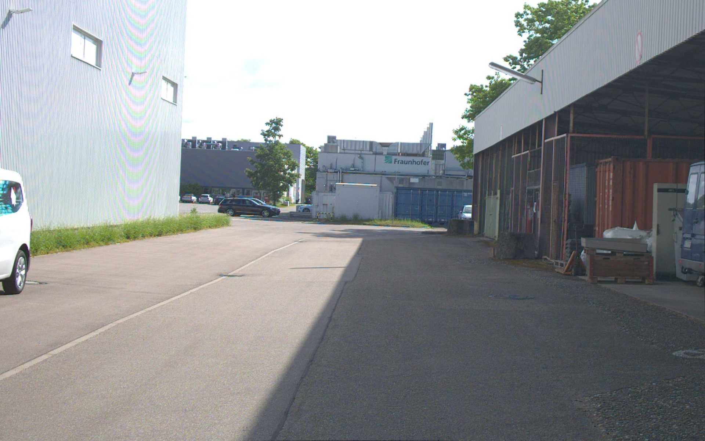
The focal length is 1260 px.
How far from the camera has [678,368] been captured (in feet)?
39.2

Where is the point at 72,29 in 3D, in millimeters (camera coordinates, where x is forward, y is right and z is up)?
(38186, -8441, 5627)

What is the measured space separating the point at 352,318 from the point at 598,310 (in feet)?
13.3

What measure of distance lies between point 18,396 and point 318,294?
10694 mm

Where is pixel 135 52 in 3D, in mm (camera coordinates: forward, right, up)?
(47405, -8094, 6135)

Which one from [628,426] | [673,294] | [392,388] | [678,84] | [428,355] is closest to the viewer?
[628,426]

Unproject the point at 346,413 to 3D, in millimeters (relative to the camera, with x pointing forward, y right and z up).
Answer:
(9215, -27, -1433)

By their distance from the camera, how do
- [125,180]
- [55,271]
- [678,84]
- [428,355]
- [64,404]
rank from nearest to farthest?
[64,404]
[428,355]
[55,271]
[678,84]
[125,180]

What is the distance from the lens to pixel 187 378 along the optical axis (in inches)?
425

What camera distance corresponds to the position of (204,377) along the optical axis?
35.3 feet

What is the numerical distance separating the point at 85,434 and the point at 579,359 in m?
5.85

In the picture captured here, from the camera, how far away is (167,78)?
54304 millimetres

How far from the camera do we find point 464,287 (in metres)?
22.0

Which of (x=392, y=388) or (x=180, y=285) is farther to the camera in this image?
(x=180, y=285)

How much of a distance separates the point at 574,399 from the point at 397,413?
64.0 inches

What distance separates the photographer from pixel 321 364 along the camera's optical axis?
1181cm

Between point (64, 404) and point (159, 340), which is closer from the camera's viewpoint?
point (64, 404)

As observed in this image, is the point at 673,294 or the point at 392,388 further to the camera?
the point at 673,294

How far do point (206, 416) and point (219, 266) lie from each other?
19479 mm

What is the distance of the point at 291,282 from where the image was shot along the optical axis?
2353cm

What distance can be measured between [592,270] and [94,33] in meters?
21.3

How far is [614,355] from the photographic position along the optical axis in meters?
12.8

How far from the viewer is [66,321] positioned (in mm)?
15065
